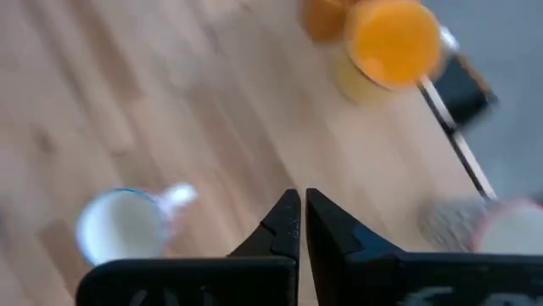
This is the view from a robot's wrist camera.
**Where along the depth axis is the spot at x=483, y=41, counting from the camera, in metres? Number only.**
1.257

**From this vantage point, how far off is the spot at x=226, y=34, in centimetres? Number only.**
34.0

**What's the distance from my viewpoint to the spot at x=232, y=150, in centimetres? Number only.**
38.2

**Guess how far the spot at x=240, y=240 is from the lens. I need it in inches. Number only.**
14.9

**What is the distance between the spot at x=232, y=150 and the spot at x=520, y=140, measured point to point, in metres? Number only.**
1.461

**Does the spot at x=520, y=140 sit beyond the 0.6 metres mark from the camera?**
Yep

